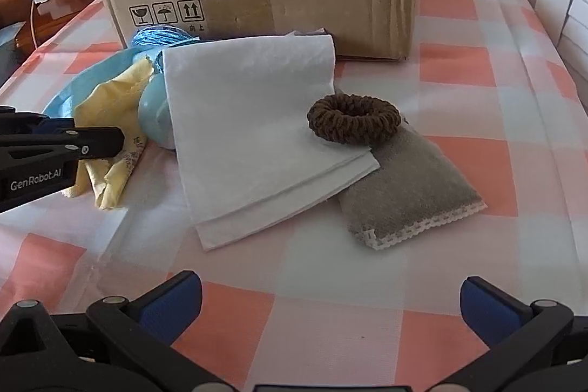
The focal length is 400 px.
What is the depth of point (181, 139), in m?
0.195
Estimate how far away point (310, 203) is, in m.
0.193
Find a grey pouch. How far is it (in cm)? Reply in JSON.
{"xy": [411, 197], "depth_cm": 18.5}
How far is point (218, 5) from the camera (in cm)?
26.6
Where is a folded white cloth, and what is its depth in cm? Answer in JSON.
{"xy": [255, 116], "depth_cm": 21.6}
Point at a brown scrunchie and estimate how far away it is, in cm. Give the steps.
Position in the image: (353, 119)
Endpoints: (306, 114), (400, 125)
Apparent size = √((400 − 306)² + (125 − 114)²) = 95 px
Real size ≈ 4.9 cm
Depth = focal length × real size ÷ apparent size = 400 × 4.9 ÷ 95 = 20.6 cm
